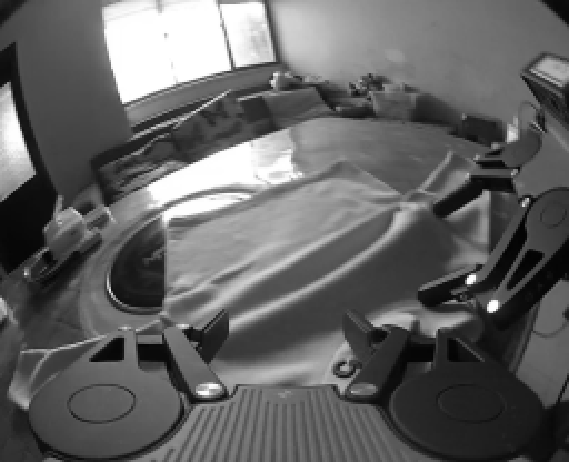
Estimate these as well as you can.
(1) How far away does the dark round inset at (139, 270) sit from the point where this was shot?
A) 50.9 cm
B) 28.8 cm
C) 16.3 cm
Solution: B)
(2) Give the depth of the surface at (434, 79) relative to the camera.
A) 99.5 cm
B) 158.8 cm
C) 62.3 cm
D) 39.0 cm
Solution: B)
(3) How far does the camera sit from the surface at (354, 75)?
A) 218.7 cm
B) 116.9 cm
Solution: A)
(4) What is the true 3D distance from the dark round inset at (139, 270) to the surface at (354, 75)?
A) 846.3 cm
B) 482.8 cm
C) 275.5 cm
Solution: C)
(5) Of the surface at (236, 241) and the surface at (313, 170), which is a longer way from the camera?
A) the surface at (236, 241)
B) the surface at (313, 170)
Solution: B)
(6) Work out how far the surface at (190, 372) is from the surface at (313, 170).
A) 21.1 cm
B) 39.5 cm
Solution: B)
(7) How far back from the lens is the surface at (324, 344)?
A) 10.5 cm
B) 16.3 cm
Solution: B)
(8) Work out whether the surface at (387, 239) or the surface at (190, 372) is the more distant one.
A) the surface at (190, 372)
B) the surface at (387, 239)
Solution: B)
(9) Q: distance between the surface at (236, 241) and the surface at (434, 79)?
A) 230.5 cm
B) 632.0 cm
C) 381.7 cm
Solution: A)
